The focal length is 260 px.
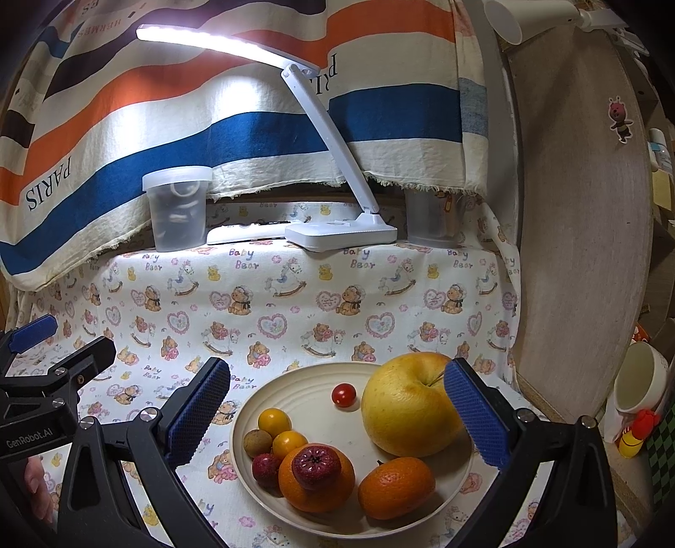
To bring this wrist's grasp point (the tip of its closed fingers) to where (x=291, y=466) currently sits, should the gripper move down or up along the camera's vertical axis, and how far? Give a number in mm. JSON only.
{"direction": "down", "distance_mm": 75}

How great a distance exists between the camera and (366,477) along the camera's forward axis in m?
0.12

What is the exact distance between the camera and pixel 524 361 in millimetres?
274

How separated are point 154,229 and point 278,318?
21.4 cm

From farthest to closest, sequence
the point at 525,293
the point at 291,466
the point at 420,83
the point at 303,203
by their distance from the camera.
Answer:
the point at 303,203 → the point at 525,293 → the point at 420,83 → the point at 291,466

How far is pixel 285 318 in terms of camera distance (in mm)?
305

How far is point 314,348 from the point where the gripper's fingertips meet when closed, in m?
0.19

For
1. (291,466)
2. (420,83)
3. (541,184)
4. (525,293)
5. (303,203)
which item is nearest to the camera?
(291,466)

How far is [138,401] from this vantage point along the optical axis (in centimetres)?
20.4

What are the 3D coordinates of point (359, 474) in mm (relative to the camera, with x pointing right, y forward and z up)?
(17, 158, -145)

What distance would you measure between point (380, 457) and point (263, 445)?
0.09m

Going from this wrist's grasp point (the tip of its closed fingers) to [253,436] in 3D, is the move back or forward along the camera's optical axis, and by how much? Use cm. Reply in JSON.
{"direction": "forward", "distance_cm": 3.5}

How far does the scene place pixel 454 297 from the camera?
0.30 m

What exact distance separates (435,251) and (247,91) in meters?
0.32

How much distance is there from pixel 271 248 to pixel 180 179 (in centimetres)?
14.8

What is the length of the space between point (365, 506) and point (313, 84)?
484mm

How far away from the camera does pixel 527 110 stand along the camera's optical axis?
0.22 metres

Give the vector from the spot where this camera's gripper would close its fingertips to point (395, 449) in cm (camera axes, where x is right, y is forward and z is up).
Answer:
(4.0, 2.6, -8.2)

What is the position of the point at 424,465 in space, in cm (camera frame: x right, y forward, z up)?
(5.3, 12.4, -11.1)

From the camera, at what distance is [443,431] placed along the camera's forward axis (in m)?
0.14

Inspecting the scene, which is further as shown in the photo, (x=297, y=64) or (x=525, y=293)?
(x=525, y=293)

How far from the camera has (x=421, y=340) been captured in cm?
30.3

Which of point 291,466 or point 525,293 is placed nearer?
point 291,466

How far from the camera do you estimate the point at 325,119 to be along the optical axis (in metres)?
0.25

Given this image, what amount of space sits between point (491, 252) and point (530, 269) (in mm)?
64

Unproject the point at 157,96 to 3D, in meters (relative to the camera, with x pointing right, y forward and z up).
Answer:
(-0.269, 0.235, 0.280)

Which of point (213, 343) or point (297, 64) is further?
point (213, 343)
